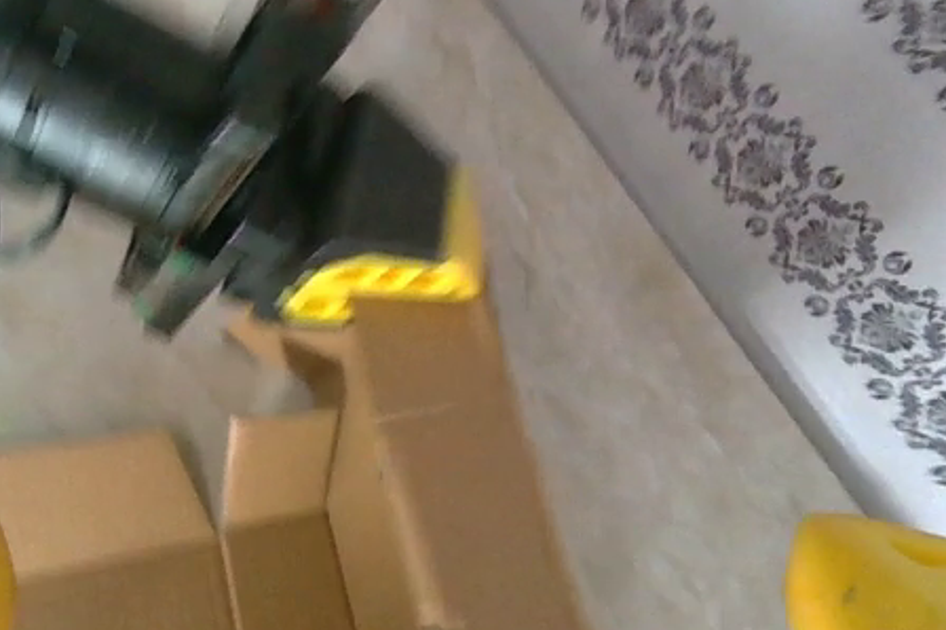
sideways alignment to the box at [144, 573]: Left by 9.7 cm
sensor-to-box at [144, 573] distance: 31.9 cm
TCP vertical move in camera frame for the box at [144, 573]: Down
